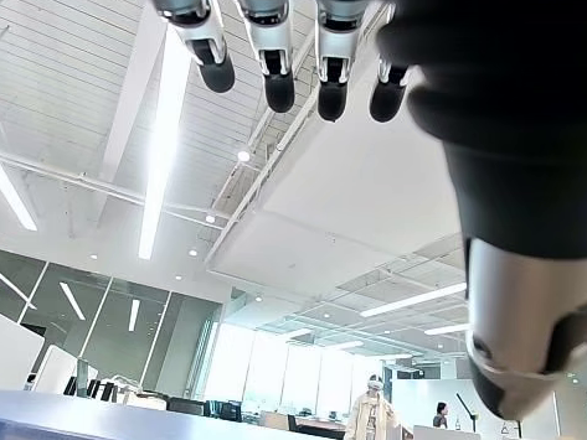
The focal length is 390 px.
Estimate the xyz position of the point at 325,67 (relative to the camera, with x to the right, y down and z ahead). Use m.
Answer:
(0.014, -0.068, 0.170)

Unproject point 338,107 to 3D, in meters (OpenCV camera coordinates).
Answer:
(0.022, -0.055, 0.187)

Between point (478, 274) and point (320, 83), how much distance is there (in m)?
0.13

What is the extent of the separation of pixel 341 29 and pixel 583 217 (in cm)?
11.4

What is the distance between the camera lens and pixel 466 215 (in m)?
0.07

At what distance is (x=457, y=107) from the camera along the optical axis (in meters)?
0.06

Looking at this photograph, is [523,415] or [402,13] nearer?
[402,13]

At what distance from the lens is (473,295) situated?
0.08 metres

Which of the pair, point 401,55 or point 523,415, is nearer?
point 401,55

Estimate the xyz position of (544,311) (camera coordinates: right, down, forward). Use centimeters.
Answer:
(4.4, 1.6, 6.7)

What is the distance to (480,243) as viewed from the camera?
0.07 m

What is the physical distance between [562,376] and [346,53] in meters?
0.14

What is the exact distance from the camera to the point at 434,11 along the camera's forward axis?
0.174ft

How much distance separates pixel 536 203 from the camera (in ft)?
0.20

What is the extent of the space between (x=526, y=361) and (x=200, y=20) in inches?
4.64

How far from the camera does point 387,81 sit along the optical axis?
0.494 feet

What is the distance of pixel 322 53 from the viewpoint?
16.4cm

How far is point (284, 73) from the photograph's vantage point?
174 millimetres

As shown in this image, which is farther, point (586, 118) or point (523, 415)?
point (523, 415)
